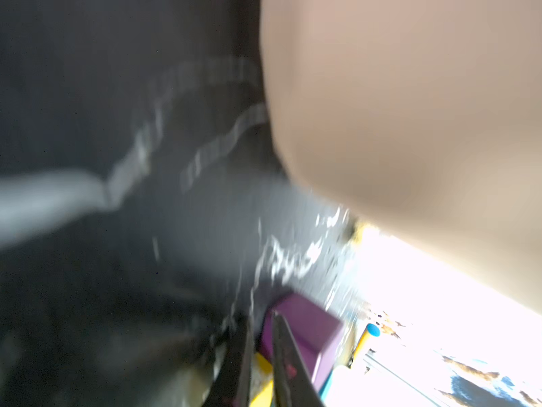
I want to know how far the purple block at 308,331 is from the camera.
Its depth is about 10.0 centimeters.
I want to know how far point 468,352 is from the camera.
Its depth is about 54.6 centimeters.
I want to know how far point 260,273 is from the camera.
Its depth is about 9.4 centimeters.
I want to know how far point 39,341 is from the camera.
Its depth is about 4.0 centimeters.
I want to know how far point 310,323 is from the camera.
Its depth is about 10.4 centimeters.
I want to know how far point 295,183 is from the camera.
Its depth is about 9.4 centimeters.
